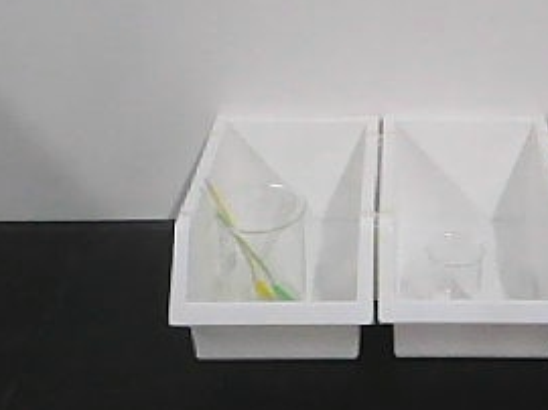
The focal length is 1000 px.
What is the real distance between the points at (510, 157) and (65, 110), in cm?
42.0
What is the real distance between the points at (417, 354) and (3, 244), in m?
0.435
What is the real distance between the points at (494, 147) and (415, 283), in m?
0.149
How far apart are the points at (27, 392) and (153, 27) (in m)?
0.327
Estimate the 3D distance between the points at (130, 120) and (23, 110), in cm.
10.3
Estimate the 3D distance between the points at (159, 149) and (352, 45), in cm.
21.3
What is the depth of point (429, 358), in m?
0.795
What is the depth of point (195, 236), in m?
0.783
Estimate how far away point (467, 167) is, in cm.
95.2
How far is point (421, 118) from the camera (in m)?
0.942
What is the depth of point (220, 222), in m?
0.817
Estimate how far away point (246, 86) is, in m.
0.928
